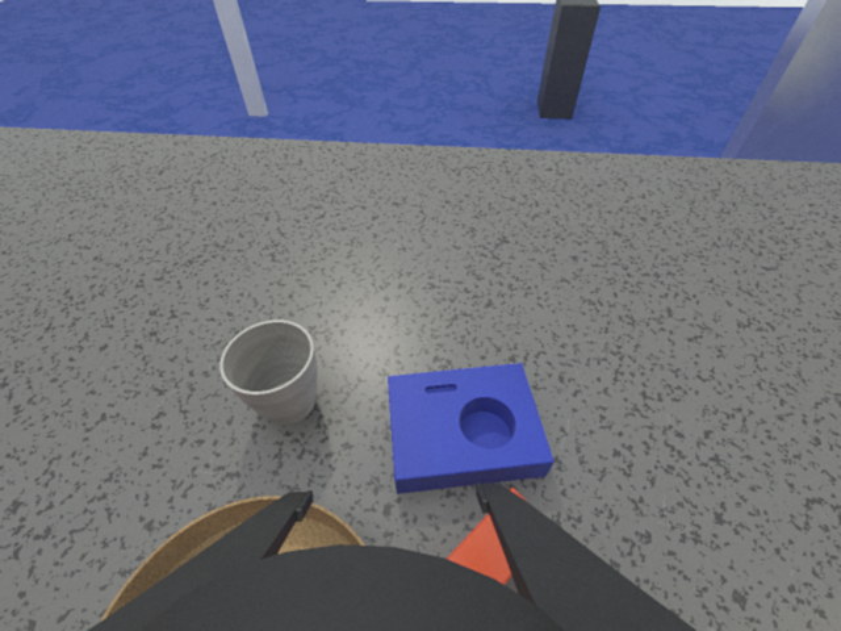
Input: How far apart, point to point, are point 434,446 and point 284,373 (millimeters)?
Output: 103mm
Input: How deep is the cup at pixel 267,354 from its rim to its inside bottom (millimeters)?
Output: 46mm
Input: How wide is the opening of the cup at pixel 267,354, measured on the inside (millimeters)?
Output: 43mm
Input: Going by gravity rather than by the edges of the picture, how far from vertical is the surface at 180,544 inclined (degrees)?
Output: 6 degrees
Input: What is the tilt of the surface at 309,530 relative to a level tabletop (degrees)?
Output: 0 degrees
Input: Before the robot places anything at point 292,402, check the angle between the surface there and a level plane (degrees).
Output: 81 degrees
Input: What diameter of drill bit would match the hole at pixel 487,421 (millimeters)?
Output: 30mm
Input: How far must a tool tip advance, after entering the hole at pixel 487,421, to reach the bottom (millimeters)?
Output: 16mm
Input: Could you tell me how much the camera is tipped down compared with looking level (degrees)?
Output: 49 degrees
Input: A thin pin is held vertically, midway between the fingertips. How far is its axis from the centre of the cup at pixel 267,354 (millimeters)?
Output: 99mm
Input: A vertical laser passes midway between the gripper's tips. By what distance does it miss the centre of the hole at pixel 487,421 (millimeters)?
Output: 66mm
